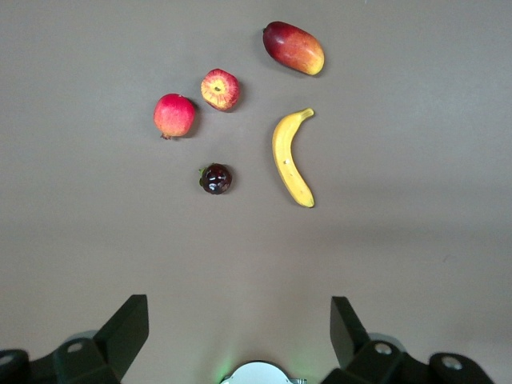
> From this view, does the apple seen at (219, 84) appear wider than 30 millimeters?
Yes.
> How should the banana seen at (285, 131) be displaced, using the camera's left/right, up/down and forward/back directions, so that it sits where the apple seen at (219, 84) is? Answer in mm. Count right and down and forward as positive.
-119, -78, -31
